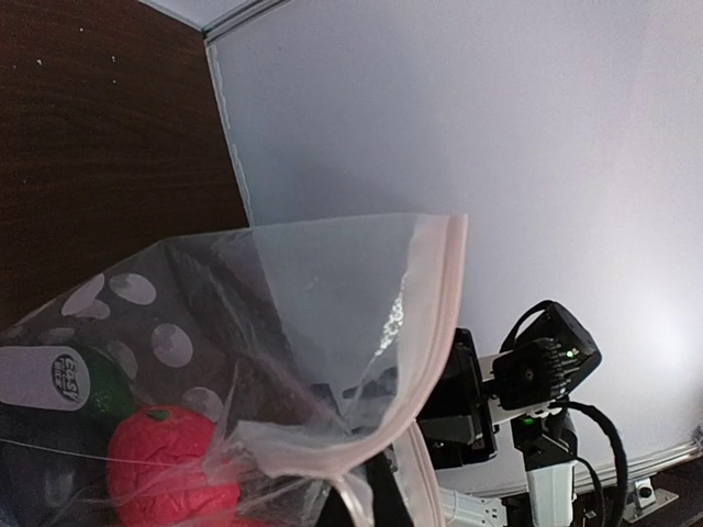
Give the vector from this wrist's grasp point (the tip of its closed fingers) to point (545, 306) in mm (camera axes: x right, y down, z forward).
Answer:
(164, -24, 209)

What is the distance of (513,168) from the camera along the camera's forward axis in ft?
1.674

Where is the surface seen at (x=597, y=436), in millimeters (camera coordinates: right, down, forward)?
(449, 307, 559)

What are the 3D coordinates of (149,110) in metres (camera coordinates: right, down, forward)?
(-0.269, -0.210, 0.387)

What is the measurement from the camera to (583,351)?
10.37 inches

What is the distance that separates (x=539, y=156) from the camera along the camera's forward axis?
0.497 meters

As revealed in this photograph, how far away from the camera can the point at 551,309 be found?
0.951ft

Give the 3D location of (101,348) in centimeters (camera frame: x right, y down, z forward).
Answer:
(-23.3, 6.6, 27.3)

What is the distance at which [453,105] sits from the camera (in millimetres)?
513

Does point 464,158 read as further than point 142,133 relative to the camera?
Yes

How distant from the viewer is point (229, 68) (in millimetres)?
580

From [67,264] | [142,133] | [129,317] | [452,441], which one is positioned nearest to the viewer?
[452,441]

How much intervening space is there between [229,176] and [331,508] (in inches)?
21.77

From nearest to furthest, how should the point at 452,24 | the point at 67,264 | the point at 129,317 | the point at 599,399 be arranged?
the point at 67,264 → the point at 129,317 → the point at 452,24 → the point at 599,399

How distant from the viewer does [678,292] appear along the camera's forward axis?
474mm

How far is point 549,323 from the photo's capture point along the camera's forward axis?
0.284 metres

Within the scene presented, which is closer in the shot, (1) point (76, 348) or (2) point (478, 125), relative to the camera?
(1) point (76, 348)

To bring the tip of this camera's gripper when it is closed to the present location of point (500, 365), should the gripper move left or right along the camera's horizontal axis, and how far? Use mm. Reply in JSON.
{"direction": "right", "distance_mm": 85}

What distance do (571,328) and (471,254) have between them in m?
0.289

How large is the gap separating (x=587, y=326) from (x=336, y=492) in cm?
59.5

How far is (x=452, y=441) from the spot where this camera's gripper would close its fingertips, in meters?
0.164

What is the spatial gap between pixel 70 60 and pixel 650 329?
90.8cm

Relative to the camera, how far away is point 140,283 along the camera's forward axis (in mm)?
336

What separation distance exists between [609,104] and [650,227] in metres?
0.208

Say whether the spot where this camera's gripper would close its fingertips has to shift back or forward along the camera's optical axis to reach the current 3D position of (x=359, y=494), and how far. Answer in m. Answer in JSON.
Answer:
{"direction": "back", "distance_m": 0.024}

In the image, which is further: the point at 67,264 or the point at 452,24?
the point at 452,24

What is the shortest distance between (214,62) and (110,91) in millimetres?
295
